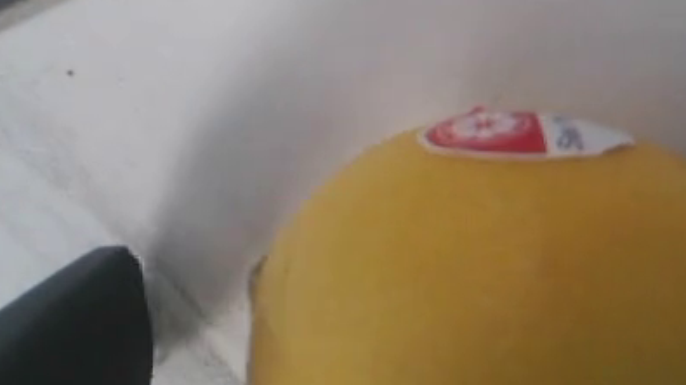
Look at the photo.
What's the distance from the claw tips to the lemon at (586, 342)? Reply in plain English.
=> From the end effector fingertips to the lemon at (586, 342) it is 0.046 m.
